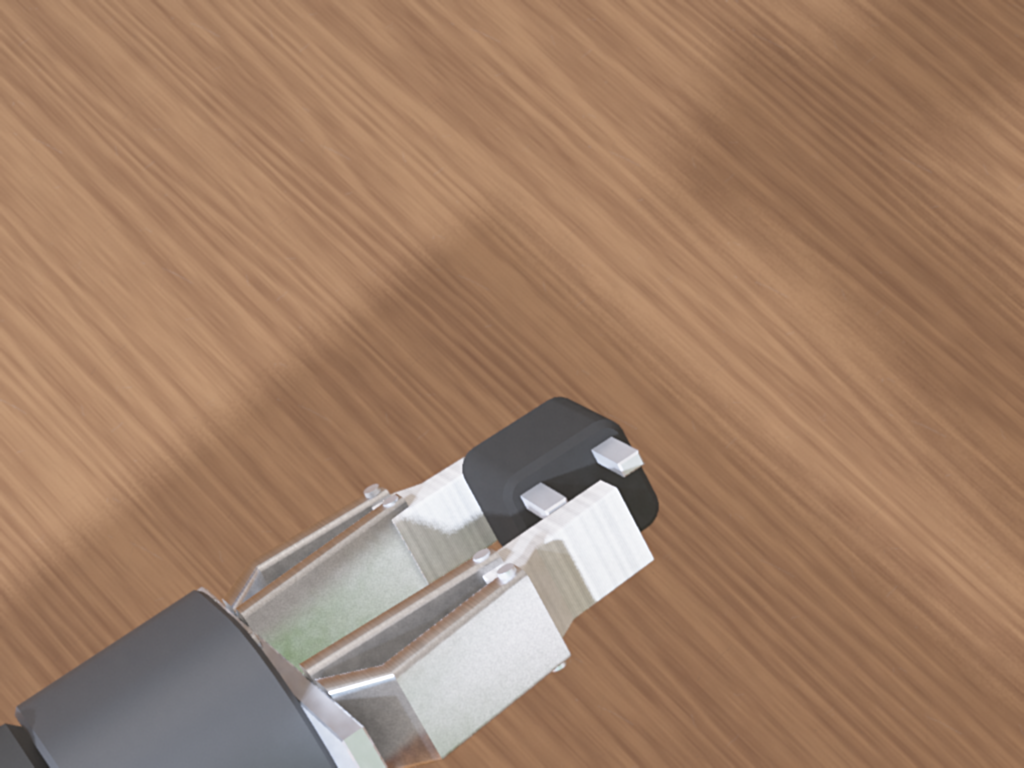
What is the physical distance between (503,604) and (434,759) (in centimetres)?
3.9

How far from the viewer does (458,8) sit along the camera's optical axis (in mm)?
1818

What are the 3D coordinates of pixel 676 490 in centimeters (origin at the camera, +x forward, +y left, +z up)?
(163.4, -11.5, -7.5)

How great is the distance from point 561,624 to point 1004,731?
1.053 m

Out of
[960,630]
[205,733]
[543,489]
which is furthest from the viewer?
[960,630]

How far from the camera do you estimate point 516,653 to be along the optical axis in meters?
0.548

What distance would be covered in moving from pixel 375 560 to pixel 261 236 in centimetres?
113.3

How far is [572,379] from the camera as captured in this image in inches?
65.89

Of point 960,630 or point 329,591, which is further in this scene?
point 960,630

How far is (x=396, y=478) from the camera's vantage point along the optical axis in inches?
64.61

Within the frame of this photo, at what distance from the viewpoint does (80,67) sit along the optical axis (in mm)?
1799

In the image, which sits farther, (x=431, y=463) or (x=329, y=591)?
(x=431, y=463)

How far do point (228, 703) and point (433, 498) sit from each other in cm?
10.0

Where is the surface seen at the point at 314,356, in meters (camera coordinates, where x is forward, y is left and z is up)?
(1.685, 0.143, 0.020)

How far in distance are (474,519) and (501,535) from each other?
11mm

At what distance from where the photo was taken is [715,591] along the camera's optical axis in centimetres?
160.0

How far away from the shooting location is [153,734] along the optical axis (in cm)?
54.1

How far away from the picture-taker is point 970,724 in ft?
5.104

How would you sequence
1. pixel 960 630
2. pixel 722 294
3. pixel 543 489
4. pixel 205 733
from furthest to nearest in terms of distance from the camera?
1. pixel 722 294
2. pixel 960 630
3. pixel 543 489
4. pixel 205 733

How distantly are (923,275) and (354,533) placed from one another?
1.151 meters

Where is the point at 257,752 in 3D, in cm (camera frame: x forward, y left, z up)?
(54.3, 5.9, -8.6)

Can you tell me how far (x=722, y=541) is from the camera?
1.616m
